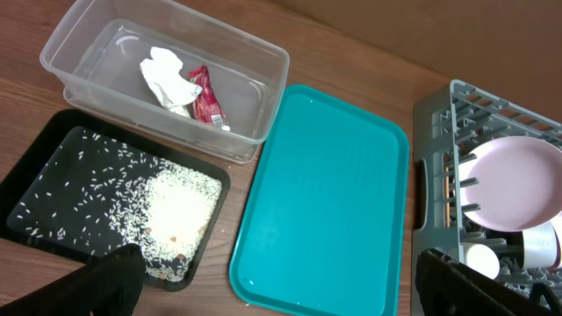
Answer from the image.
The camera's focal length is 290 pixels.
To center the gripper on the white tissue located at 176,92, go left or right? Use a full sentence. The white tissue located at 176,92 is positioned to the gripper's left.
How far past the fingertips, in the pointing direction, is the white tissue located at 176,92, in cm? Use a full sentence. The white tissue located at 176,92 lies ahead of the gripper tips, along the gripper axis, by 39.2 cm.
